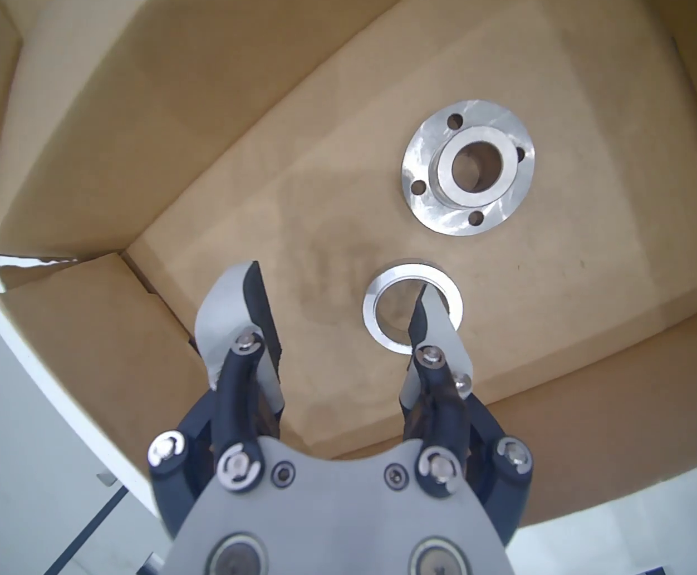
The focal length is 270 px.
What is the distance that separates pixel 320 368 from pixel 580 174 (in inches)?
6.53

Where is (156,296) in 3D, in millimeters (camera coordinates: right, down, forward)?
(-125, 6, 166)

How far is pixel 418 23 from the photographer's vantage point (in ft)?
0.356

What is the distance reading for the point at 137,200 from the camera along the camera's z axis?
133mm

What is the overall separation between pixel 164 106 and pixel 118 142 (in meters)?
0.024

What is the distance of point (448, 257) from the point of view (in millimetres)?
137

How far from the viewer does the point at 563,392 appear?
0.139m

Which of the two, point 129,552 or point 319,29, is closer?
point 319,29

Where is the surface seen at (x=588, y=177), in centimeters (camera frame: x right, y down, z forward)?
(10.7, -4.9, 11.6)

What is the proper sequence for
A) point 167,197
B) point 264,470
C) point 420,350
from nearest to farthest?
1. point 264,470
2. point 420,350
3. point 167,197

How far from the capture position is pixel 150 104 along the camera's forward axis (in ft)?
0.308

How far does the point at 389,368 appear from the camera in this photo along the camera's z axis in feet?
0.523

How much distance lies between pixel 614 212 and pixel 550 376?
8.9cm

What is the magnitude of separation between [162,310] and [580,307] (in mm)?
241

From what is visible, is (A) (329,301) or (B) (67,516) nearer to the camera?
(A) (329,301)

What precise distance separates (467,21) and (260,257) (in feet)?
0.477

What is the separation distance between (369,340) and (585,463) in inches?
4.41

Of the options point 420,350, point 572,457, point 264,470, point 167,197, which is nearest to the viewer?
point 264,470

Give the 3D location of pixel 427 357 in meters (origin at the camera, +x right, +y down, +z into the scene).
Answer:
(0.026, 0.023, 0.089)

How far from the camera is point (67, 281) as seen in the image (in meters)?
0.132

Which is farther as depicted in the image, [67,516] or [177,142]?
[67,516]

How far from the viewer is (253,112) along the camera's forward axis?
12.4 centimetres

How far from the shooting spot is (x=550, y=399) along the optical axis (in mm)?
140
